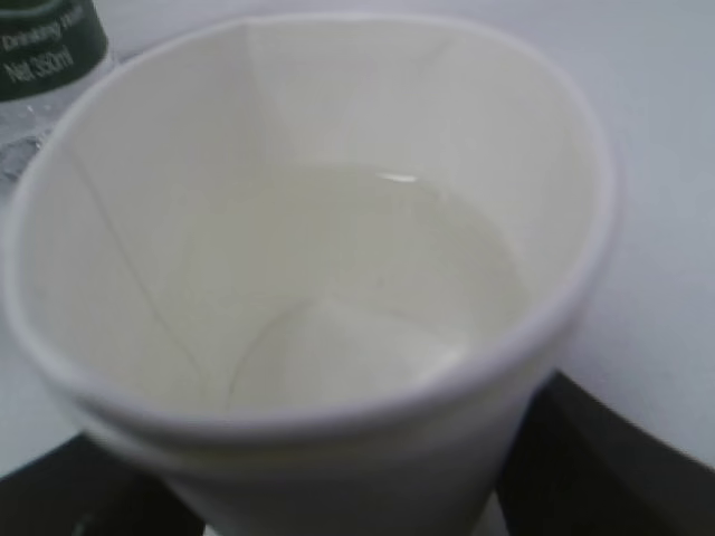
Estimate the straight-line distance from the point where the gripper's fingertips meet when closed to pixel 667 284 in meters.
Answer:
0.10

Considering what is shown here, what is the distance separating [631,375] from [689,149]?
11.0cm

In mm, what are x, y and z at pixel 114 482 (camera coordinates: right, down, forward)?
(-30, 29, 67)

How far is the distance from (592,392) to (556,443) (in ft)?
0.22

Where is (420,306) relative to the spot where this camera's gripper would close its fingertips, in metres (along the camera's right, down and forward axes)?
(0.017, -0.010, 0.020)

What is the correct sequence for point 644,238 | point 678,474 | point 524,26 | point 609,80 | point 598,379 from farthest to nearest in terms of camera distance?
1. point 524,26
2. point 609,80
3. point 644,238
4. point 598,379
5. point 678,474

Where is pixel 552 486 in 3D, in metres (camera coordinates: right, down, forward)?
(0.027, 0.034, 0.079)

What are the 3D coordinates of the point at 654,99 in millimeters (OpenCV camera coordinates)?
(123, -62, 232)

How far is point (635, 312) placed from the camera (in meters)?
0.15

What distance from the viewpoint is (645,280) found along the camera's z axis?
0.16m

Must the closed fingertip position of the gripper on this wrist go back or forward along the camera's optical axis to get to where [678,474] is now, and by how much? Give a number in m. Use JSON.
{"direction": "back", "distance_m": 0.054}

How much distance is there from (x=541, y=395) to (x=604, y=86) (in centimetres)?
19.9

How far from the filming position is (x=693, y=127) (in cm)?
21.4

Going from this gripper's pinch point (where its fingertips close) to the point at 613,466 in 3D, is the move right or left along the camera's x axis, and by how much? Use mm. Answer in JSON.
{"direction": "right", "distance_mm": 33}

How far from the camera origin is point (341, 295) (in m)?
0.15

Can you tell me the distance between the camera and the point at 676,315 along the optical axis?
15.0 centimetres

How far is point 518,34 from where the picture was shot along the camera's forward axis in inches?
11.51

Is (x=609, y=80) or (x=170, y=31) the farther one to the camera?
(x=170, y=31)

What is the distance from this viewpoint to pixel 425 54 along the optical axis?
0.10m

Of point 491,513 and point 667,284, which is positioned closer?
point 491,513

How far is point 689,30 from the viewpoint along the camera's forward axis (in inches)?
10.88

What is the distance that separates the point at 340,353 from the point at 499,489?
53mm

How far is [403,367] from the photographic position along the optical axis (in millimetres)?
137

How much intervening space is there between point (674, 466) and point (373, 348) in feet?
0.27

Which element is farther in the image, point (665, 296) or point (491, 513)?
point (665, 296)

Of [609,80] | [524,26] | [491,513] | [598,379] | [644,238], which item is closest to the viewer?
[491,513]

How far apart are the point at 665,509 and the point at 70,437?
0.443 ft
